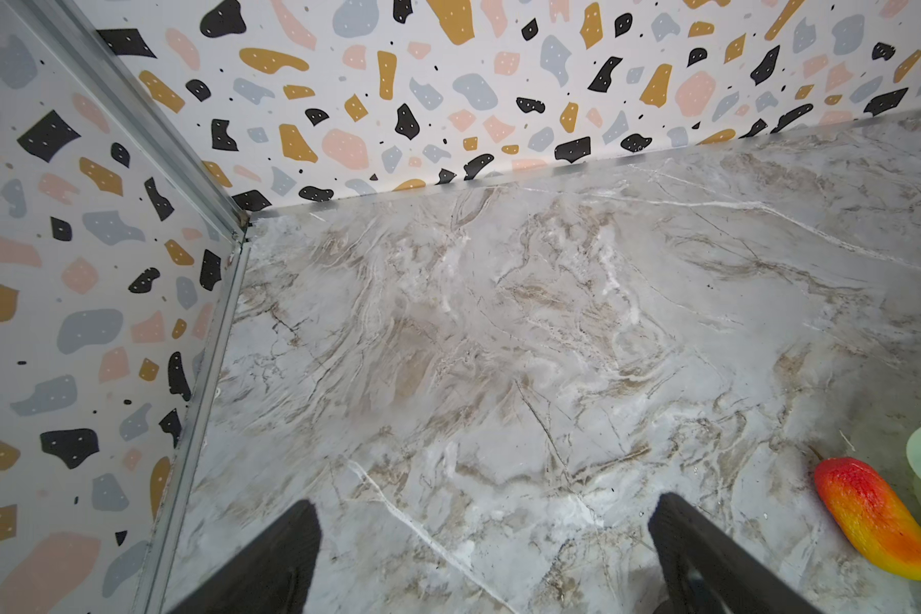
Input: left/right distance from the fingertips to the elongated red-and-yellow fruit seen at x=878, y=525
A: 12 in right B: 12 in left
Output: A
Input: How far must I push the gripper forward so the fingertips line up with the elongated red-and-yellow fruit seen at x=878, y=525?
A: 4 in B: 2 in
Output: A
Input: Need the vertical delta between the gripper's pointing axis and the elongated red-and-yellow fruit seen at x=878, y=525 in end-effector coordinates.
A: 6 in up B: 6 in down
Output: B
